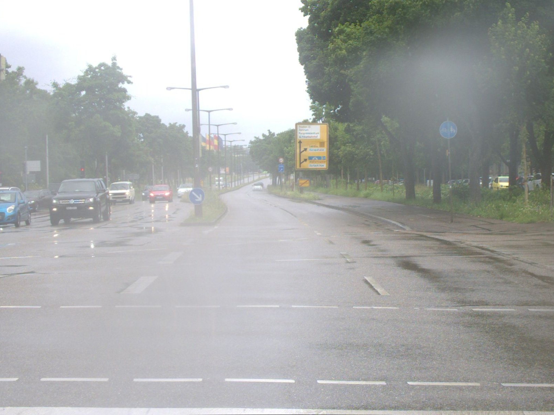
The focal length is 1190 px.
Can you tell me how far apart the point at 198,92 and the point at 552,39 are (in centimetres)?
1375

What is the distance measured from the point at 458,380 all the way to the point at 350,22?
58276mm

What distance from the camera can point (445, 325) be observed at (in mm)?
13068

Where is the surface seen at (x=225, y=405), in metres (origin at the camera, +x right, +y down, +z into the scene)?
(-0.35, 1.34, 8.10)

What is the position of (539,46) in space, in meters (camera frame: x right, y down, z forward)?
(8.83, -5.39, 39.87)

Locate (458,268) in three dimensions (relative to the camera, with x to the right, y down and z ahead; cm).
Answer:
(298, 99, 1952)

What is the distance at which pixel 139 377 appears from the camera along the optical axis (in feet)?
30.1

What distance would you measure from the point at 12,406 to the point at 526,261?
47.2 feet

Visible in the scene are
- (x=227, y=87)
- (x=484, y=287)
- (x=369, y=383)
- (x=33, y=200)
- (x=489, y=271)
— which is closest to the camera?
(x=369, y=383)

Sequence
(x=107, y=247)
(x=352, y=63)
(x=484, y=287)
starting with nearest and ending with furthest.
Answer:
(x=484, y=287), (x=107, y=247), (x=352, y=63)

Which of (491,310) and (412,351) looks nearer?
(412,351)

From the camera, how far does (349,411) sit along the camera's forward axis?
7.98 m

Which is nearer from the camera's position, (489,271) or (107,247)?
(489,271)

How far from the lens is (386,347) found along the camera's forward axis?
10945mm

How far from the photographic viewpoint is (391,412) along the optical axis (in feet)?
26.1

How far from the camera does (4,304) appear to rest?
567 inches

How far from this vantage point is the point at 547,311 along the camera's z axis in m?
14.1

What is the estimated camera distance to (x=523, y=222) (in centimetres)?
3841

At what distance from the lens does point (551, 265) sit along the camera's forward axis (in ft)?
66.3

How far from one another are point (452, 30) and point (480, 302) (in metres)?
33.0

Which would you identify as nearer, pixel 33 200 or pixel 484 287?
pixel 484 287

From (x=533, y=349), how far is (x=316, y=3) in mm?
59277

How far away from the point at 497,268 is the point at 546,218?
18.5 metres
